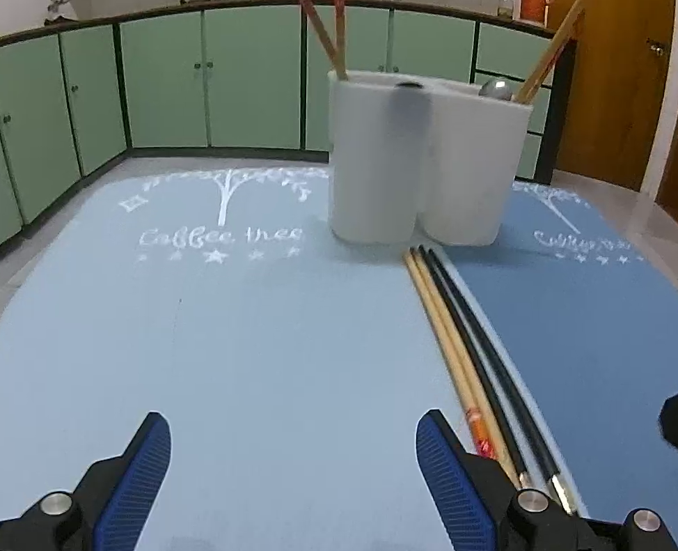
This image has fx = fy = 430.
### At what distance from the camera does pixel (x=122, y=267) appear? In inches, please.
around 11.0 inches

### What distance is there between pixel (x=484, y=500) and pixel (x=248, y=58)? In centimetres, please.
around 197.3 centimetres

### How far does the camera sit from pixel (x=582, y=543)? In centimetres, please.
around 6.4 centimetres

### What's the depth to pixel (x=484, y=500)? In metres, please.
around 0.075 metres

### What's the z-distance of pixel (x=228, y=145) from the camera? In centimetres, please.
around 196.6 centimetres

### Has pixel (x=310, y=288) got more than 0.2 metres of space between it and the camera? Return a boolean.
true

